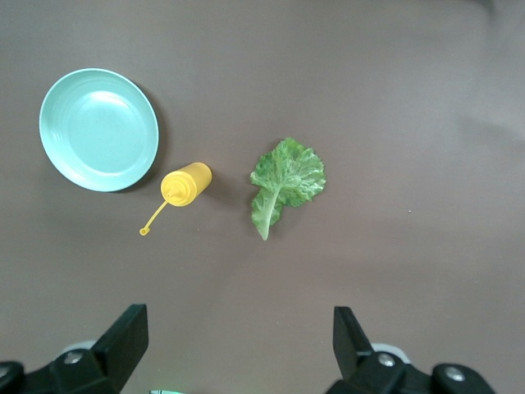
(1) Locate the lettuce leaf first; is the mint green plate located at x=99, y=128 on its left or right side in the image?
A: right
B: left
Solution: B
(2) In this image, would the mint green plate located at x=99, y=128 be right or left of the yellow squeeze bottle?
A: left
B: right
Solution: A
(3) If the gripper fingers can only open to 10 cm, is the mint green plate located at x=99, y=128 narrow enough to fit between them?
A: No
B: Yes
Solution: A
